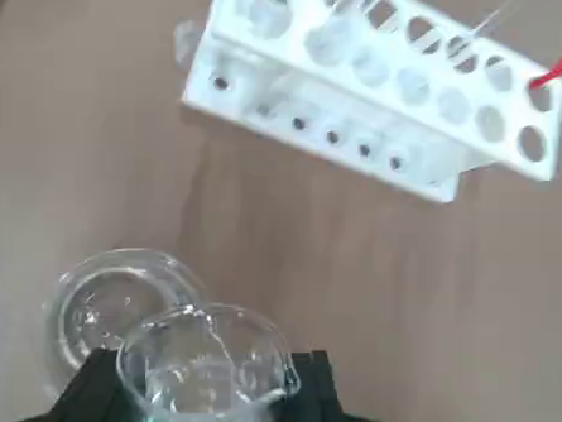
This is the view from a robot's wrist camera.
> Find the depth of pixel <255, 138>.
About 14 in.
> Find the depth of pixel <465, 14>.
About 17 in.
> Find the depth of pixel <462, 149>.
About 12 in.
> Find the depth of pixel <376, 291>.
About 14 in.
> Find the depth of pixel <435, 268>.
About 15 in.
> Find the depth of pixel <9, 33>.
About 12 in.
